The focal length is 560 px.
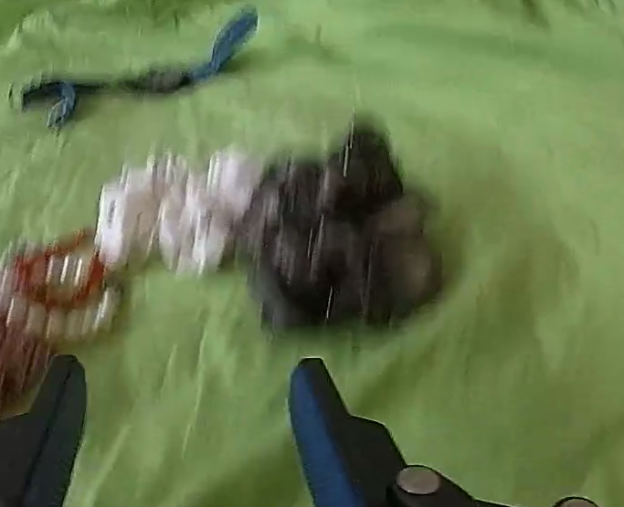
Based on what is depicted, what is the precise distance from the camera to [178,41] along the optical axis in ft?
1.531

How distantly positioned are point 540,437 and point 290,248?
125mm

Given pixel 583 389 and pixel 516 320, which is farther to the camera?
pixel 516 320

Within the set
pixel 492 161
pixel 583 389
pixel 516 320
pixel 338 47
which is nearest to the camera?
pixel 583 389

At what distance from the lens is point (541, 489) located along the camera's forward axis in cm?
18.1

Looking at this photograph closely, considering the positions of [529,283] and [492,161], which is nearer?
[529,283]

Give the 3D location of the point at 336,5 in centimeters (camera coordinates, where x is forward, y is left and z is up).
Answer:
(42.4, -2.7, 19.8)

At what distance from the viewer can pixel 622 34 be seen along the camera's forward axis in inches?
16.16

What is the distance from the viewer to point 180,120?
0.382 meters

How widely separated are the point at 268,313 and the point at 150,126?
210mm

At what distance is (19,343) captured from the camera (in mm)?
213

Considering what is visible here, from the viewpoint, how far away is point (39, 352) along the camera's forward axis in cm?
22.1

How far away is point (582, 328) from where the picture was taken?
0.232 metres

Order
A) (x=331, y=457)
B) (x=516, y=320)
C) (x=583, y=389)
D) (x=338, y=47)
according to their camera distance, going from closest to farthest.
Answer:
(x=331, y=457) → (x=583, y=389) → (x=516, y=320) → (x=338, y=47)

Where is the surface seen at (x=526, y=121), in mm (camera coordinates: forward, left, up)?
(341, -143, 82)

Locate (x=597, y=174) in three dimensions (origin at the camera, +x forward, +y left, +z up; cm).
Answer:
(30.2, -17.3, 4.3)

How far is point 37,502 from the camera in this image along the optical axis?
7.1 cm

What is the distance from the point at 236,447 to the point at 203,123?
244 millimetres

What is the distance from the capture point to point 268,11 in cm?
47.1

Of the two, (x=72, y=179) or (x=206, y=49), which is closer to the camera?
(x=72, y=179)

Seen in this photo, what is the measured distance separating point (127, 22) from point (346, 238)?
14.52 inches

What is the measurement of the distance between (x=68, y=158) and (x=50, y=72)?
153 millimetres

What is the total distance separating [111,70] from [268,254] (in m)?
0.312
